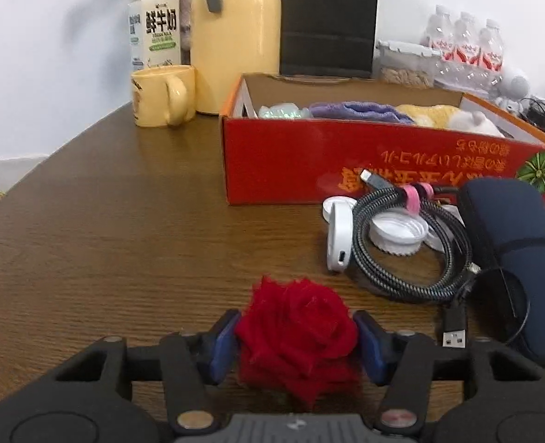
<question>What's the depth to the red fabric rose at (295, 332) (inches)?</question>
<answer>4.8 in</answer>
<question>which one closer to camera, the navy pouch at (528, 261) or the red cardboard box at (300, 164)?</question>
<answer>The navy pouch</answer>
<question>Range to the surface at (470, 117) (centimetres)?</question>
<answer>31.1 cm</answer>
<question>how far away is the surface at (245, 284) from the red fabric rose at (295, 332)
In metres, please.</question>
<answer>0.082 m</answer>
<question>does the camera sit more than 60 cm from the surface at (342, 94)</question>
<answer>No</answer>
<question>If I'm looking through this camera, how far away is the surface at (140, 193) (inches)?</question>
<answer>11.6 in</answer>
